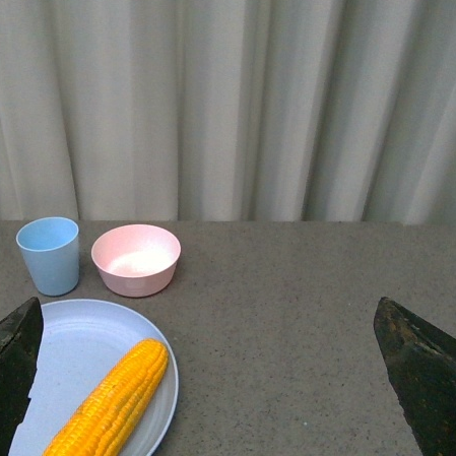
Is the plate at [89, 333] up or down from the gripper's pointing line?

Down

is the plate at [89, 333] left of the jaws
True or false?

True

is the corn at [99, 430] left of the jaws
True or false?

True

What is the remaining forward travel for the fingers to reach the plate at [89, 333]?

264 mm

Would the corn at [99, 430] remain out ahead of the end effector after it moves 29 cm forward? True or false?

False

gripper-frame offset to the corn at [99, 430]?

64 mm to the left, 240 mm down, 118 mm forward

